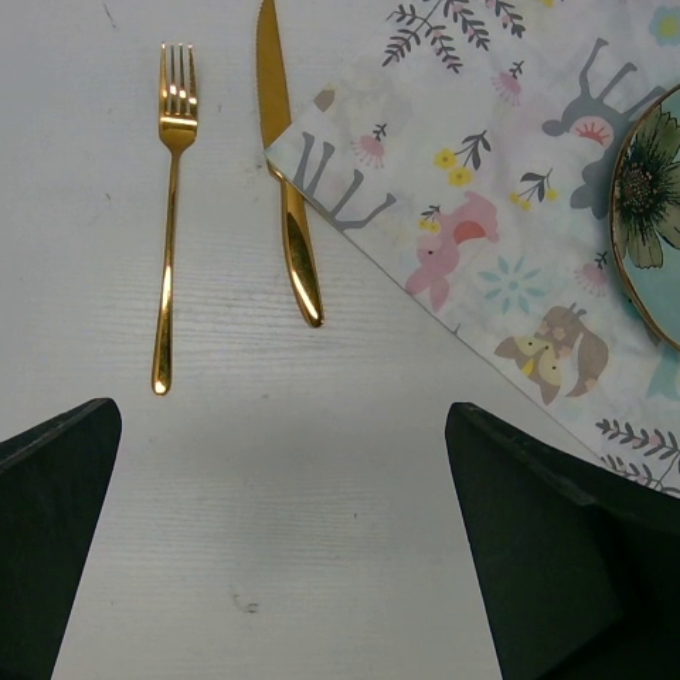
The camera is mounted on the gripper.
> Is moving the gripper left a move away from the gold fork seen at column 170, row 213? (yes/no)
No.
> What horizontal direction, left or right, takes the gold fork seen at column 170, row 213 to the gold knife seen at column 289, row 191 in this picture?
Right.
